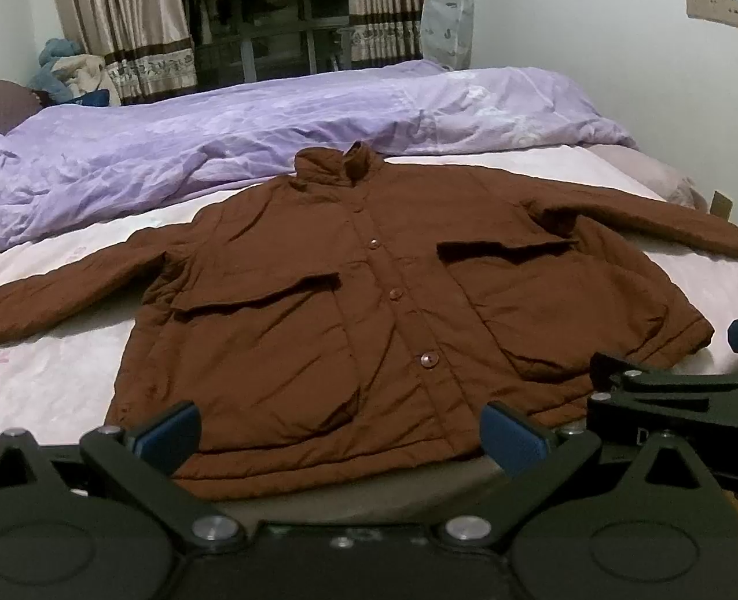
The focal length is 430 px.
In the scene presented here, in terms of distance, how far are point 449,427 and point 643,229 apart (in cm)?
43.5

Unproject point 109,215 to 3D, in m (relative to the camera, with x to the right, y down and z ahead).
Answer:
(-0.486, -0.161, 0.700)

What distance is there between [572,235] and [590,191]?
0.553ft

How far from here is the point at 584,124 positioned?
0.883 meters

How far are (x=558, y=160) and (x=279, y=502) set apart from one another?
797mm

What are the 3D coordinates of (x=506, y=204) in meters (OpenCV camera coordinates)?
(0.193, -0.132, 0.575)

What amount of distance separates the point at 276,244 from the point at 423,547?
0.499 m

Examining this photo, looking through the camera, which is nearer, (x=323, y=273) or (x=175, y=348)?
(x=175, y=348)

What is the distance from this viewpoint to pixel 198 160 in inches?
30.14

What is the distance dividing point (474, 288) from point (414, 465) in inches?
8.28

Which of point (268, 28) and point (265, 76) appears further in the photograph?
point (265, 76)

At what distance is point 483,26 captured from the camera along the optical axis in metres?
2.194

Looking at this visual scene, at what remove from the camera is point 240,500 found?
0.267 meters

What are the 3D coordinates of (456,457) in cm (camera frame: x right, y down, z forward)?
(6.1, 10.8, 28.2)

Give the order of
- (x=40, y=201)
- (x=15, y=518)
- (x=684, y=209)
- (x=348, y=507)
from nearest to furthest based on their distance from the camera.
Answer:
1. (x=15, y=518)
2. (x=348, y=507)
3. (x=684, y=209)
4. (x=40, y=201)

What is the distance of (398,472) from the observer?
28.4 centimetres

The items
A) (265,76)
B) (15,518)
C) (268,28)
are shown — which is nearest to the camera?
(15,518)

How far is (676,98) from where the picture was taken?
111.5cm

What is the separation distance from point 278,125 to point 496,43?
1.891 meters

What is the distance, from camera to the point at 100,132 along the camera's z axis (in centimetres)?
131.7

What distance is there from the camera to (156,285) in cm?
45.0

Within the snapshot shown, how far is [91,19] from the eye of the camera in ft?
6.102
